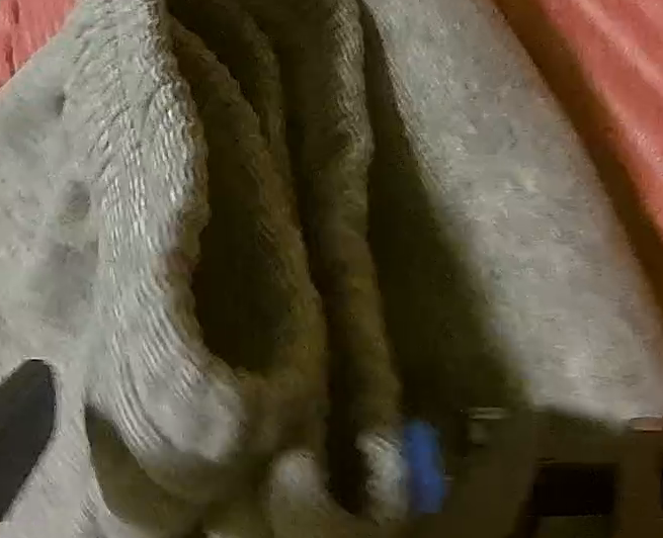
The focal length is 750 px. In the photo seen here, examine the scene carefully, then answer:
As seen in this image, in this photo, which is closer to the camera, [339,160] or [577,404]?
[577,404]

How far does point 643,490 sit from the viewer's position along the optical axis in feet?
0.259

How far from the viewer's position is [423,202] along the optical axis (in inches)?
6.30

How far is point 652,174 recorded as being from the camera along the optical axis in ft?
0.475

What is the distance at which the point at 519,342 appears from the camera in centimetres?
14.4

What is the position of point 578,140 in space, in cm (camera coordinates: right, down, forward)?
(5.2, -2.6, 14.9)

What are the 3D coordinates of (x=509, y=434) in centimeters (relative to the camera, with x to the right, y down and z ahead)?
(2.4, 2.2, 9.5)

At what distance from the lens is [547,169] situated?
0.480ft

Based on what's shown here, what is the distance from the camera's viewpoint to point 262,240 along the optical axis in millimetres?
126

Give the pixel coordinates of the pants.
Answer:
(225,172)

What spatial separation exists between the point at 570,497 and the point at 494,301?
6.4cm

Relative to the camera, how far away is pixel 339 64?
167mm

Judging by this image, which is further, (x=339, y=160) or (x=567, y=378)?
(x=339, y=160)

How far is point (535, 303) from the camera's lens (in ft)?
0.467

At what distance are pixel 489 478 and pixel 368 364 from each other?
47mm

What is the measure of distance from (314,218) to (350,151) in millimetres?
19
